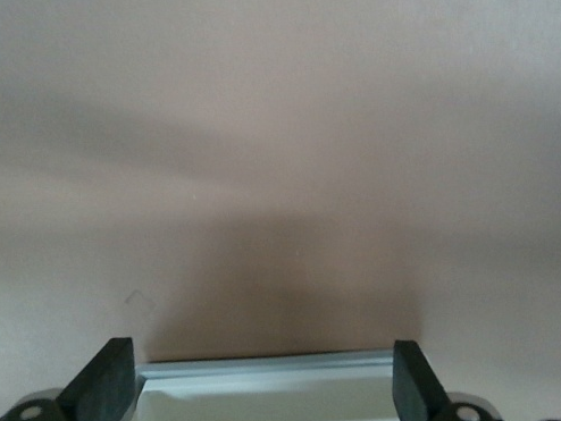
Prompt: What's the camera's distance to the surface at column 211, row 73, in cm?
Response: 30.7cm.

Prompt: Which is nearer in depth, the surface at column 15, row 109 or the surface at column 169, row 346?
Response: The surface at column 15, row 109.

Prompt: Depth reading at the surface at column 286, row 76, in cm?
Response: 30.6cm.

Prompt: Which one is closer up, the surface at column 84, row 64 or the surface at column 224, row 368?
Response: The surface at column 84, row 64.

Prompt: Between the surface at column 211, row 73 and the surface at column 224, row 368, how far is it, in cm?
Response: 27.1cm.

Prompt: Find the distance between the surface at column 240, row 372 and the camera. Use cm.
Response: 42.0cm.

